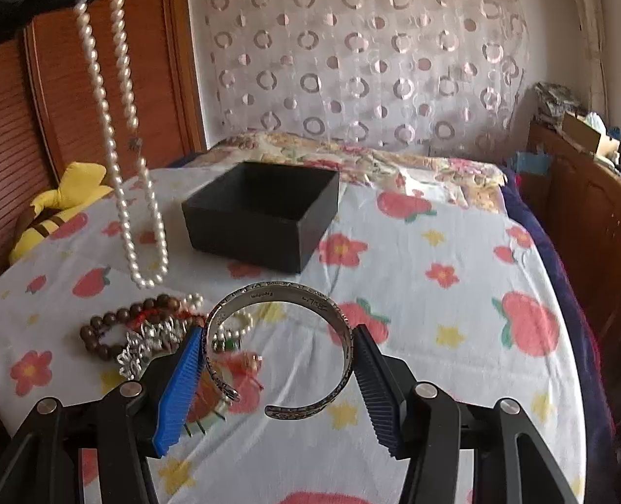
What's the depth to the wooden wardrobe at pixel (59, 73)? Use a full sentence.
Relative to the camera, the wooden wardrobe at pixel (59, 73) sits at a depth of 56.0 centimeters.
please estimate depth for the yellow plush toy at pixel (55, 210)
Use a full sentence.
The depth of the yellow plush toy at pixel (55, 210) is 58.0 centimeters.
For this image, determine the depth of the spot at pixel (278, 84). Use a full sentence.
The range from the camera to the spot at pixel (278, 84) is 192.0 centimeters.
